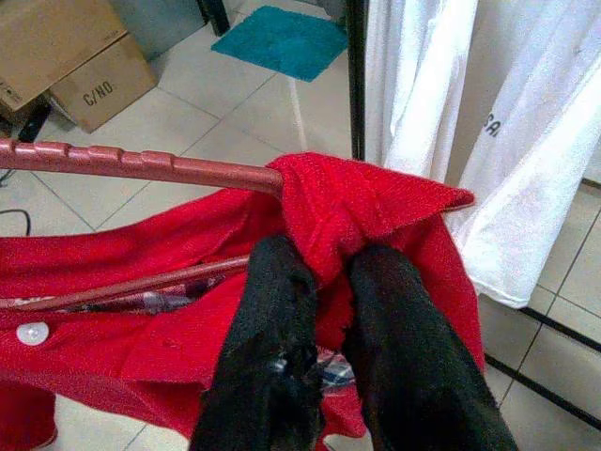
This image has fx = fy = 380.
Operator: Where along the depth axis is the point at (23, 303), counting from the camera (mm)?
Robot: The point at (23, 303) sits about 175mm away.
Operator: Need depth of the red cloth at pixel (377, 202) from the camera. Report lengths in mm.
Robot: It's 80mm away.
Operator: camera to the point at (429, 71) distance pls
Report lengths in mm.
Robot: It's 284mm away.
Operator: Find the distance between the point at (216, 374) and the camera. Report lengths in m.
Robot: The camera is 0.062m from the point at (216, 374).
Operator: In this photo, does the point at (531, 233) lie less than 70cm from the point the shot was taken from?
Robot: yes
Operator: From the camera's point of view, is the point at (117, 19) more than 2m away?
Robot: no
